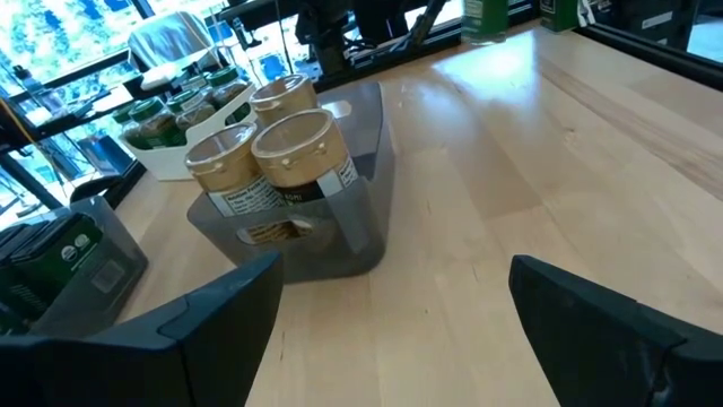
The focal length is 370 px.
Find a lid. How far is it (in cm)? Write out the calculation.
Pixel: (149, 107)
Edges: (131, 117), (161, 102)
Apparent span = √((161 - 131)² + (117 - 102)²) = 34 px
True span ≈ 4.4 cm
Distance from the camera = focal length × true span / apparent span = 370 × 4.4 / 34 = 47.9 cm
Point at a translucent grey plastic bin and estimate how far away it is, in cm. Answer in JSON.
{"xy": [340, 252], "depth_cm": 26.4}
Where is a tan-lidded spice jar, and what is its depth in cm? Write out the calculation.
Pixel: (285, 97)
Edges: (255, 109), (313, 88)
Apparent span = √((313 - 255)² + (109 - 88)²) = 62 px
True span ≈ 5.4 cm
Distance from the camera = focal length × true span / apparent span = 370 × 5.4 / 62 = 32.2 cm
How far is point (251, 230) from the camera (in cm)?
25.7
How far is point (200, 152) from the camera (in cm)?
26.3
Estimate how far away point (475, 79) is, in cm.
48.0
